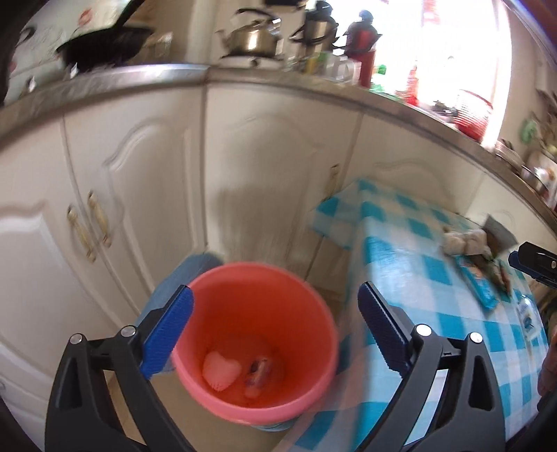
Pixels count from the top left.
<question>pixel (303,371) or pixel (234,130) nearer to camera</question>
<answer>pixel (303,371)</answer>
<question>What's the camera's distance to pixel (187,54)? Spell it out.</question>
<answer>sixty centimetres</answer>
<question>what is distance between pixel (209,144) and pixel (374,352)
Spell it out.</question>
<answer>sixty-three centimetres</answer>
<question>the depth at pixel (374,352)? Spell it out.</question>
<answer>fifteen centimetres</answer>
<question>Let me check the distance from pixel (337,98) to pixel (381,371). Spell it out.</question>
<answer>fifty-one centimetres</answer>
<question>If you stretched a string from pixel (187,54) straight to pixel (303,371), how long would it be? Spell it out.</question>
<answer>one hundred eight centimetres</answer>
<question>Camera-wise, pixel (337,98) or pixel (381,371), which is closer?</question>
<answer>pixel (381,371)</answer>
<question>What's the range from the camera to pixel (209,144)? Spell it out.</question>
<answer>fifty-nine centimetres</answer>
